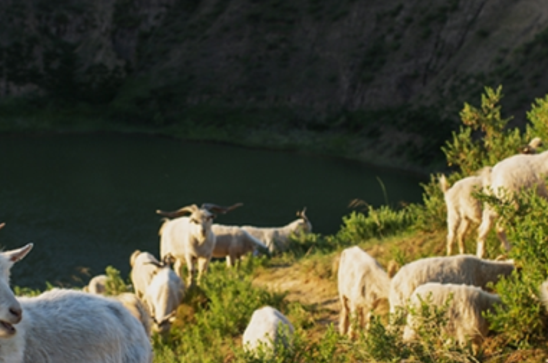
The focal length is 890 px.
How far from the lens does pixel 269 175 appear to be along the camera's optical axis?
45.1m

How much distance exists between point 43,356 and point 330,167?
40543 millimetres

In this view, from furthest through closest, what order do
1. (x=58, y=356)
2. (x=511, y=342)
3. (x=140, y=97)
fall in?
1. (x=140, y=97)
2. (x=511, y=342)
3. (x=58, y=356)

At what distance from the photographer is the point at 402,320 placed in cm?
971

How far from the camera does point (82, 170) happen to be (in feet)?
152

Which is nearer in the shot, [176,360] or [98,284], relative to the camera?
[176,360]

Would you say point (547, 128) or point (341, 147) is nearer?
point (547, 128)

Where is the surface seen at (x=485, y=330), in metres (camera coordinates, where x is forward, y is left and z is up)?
(10.29, -2.38, -1.68)

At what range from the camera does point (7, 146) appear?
2105 inches

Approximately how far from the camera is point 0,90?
199ft

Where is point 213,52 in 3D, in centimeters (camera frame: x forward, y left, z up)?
(6048, 411, 873)

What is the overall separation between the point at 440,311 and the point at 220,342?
410cm

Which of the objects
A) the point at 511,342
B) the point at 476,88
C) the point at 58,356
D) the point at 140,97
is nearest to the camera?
the point at 58,356

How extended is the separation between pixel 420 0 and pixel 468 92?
9.42 m

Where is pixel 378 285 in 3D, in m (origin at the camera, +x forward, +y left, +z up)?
(12.22, -1.41, -1.41)

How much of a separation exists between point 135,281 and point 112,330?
356 inches

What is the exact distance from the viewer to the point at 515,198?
39.0ft

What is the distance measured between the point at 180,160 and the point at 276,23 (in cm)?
1579

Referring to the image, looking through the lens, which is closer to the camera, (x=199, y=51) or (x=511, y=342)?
(x=511, y=342)

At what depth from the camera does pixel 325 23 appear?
192ft

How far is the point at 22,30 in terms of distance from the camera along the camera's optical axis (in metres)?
63.5

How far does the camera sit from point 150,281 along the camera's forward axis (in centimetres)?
1554

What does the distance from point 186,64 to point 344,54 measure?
1118cm
